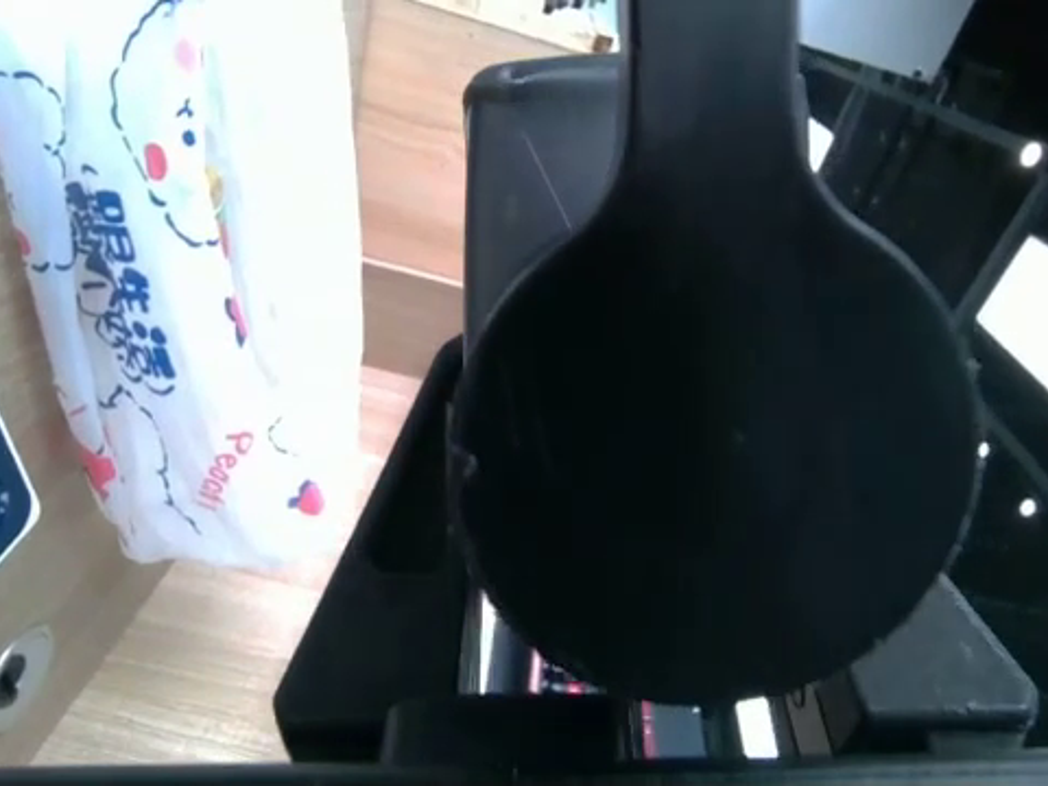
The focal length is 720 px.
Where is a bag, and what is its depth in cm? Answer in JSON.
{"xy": [171, 132], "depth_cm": 28.8}
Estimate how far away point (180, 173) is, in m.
0.294
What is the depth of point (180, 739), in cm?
48.3
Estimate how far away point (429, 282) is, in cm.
88.0
